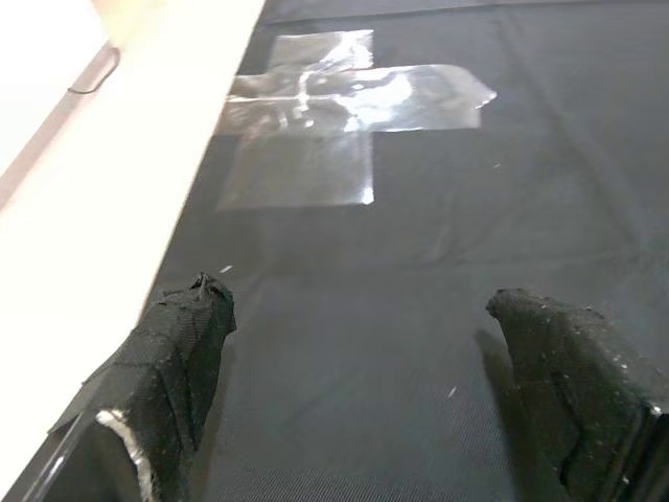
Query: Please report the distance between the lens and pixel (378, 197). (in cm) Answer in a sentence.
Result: In this image, the depth of pixel (378, 197) is roughly 17.5 cm.
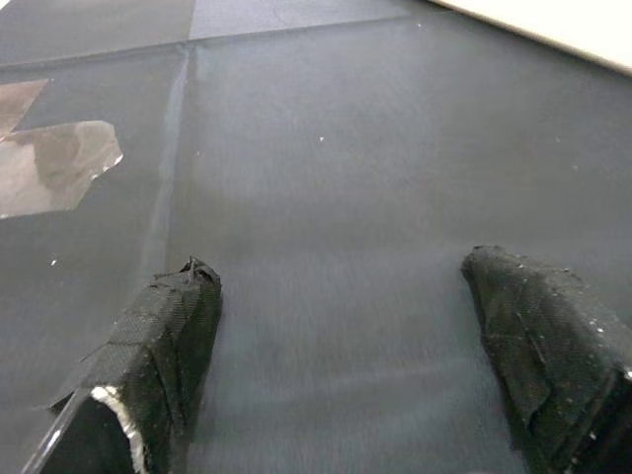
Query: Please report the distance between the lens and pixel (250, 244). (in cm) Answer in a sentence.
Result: In this image, the depth of pixel (250, 244) is roughly 12.6 cm.
